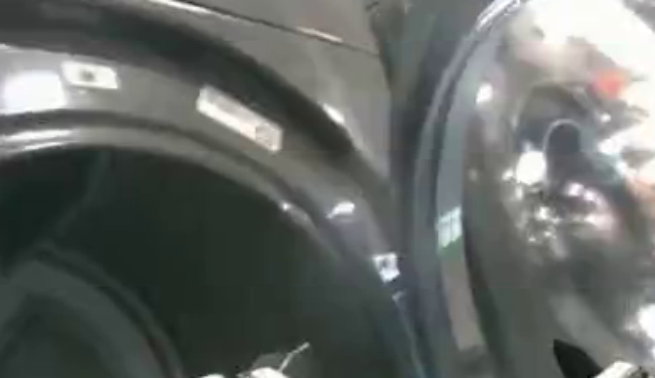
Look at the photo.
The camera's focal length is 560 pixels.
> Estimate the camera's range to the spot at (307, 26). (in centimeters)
58.6 cm
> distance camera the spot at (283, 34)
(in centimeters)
55.3 cm
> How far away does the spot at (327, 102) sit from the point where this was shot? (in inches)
21.9 in
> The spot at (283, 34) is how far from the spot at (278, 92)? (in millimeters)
80 mm
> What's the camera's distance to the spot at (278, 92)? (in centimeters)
50.3 cm
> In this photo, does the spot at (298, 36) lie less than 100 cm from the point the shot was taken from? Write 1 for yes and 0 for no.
1
